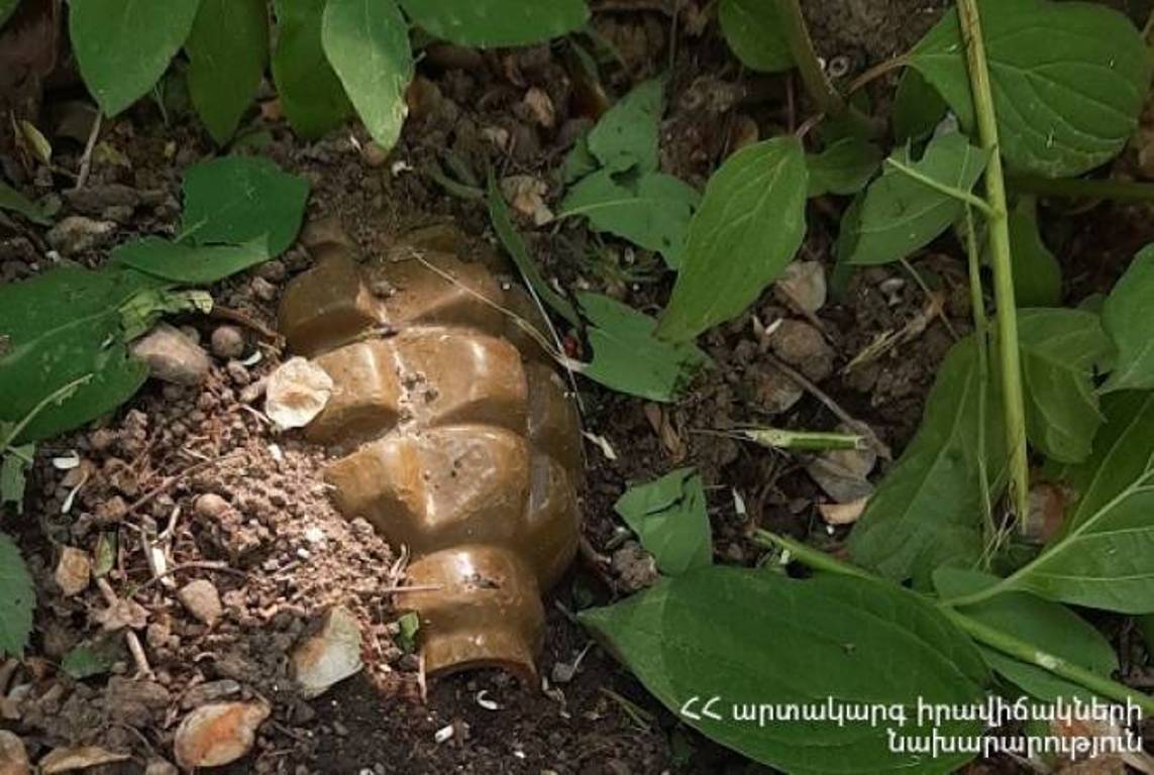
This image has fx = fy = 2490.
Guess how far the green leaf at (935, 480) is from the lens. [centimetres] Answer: approximately 44.8 cm
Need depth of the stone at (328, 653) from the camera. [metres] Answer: approximately 0.408 m
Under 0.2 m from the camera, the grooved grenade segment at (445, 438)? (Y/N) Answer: N
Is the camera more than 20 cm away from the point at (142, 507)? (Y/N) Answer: Y
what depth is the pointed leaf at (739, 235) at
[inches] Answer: approximately 16.7 in
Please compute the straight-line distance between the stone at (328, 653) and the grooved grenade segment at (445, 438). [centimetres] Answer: approximately 4.2 cm
